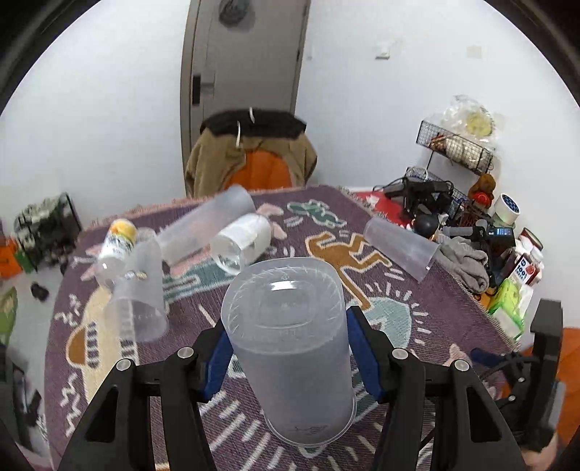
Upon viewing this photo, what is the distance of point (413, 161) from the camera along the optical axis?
2.694 feet

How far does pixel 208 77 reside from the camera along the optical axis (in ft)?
3.593

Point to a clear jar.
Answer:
(241, 243)

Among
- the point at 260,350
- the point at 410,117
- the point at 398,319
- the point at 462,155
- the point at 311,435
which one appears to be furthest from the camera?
the point at 410,117

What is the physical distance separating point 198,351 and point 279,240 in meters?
0.357

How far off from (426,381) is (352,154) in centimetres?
128.7

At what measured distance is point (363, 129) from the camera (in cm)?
102.0

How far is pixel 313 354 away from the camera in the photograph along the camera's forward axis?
0.270 ft

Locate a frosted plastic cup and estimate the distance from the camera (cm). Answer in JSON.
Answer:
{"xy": [290, 348], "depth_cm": 8.0}

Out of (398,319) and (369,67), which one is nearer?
(398,319)

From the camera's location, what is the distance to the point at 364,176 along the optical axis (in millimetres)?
1126

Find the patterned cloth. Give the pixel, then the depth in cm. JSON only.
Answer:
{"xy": [417, 319], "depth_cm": 31.8}

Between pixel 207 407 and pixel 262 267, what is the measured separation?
20.2cm

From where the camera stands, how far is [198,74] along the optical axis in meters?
1.045

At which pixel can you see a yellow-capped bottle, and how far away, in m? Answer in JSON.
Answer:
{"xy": [116, 243], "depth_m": 0.284}

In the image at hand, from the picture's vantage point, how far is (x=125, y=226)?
32.1 centimetres

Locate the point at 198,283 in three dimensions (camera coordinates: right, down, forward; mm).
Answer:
(-146, 49, 325)

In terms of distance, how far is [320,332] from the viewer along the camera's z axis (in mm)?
84

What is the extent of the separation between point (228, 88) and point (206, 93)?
16.7 centimetres

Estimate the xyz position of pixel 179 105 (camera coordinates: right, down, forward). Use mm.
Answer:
(-763, -999, 1139)

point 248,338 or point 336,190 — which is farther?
point 336,190
